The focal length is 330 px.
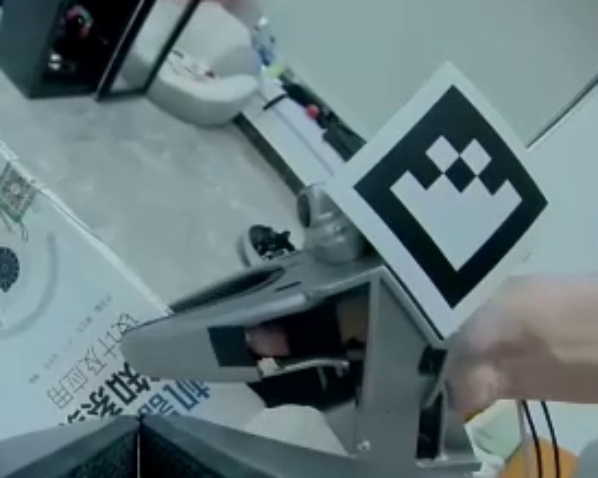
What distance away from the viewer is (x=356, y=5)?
2009mm

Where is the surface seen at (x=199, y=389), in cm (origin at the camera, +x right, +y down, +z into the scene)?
(-4.6, 7.9, 15.9)

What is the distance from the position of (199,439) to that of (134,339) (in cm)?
7.7

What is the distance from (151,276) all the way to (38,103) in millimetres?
857

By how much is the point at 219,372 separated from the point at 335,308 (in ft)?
0.177

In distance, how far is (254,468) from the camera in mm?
73

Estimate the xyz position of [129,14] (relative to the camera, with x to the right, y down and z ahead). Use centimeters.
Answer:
(-58.6, -93.6, 107.3)

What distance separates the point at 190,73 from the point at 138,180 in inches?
37.09

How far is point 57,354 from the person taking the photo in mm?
147

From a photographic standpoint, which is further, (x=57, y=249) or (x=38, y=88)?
(x=38, y=88)

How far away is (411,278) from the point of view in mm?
105

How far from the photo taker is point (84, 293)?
0.493ft

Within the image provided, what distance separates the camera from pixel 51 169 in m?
0.843

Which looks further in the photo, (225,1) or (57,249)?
(225,1)

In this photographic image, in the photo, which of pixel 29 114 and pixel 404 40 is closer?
pixel 29 114

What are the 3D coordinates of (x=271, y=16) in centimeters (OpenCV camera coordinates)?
(-7.0, -155.7, 218.0)

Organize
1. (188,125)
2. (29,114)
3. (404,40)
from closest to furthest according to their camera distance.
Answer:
1. (29,114)
2. (188,125)
3. (404,40)

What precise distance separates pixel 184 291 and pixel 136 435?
0.989 metres

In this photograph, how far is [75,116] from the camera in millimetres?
1077

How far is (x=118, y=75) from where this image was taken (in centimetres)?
131.9

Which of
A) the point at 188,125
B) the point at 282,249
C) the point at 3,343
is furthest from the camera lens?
the point at 188,125

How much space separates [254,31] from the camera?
2232mm

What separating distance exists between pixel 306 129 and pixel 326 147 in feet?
0.550
